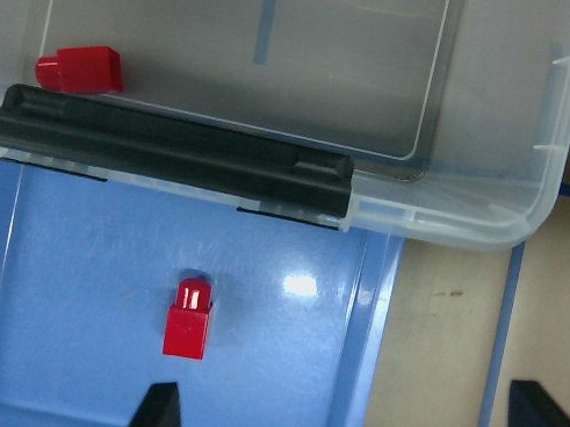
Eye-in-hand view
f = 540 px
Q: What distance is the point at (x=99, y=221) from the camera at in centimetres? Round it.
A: 44 centimetres
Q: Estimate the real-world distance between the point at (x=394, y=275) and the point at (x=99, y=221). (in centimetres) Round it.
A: 24 centimetres
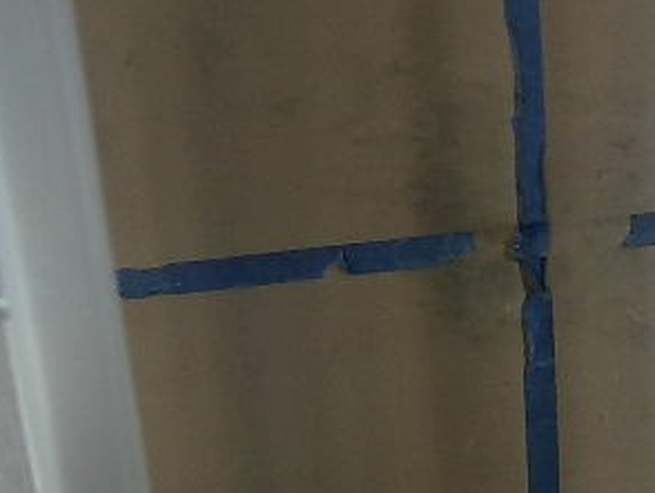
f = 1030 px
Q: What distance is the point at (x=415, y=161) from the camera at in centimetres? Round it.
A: 31 centimetres
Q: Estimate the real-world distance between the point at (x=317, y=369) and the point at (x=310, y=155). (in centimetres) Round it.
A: 7 centimetres
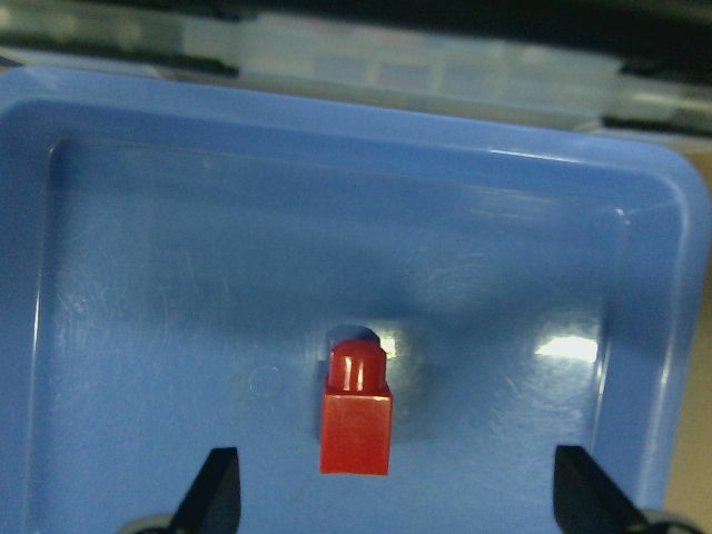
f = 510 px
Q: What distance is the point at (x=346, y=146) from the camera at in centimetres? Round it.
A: 23 centimetres
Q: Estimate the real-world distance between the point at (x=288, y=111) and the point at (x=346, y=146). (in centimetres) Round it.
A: 3 centimetres
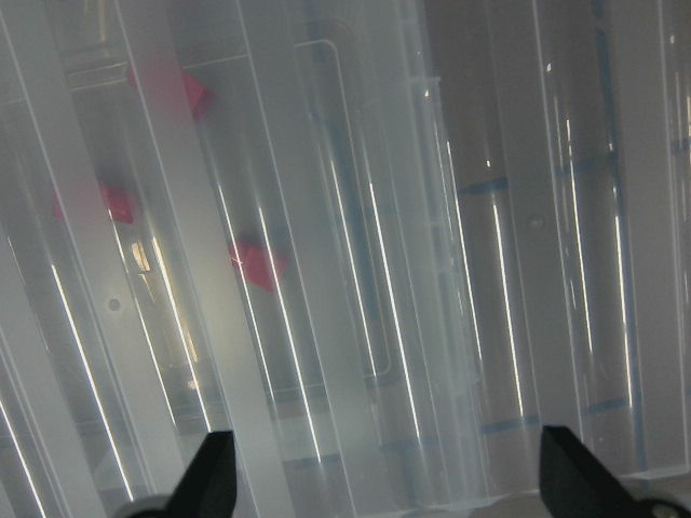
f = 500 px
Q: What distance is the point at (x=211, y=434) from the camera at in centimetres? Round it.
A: 14 centimetres
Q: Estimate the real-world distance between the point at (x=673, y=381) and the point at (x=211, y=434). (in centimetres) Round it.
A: 51 centimetres
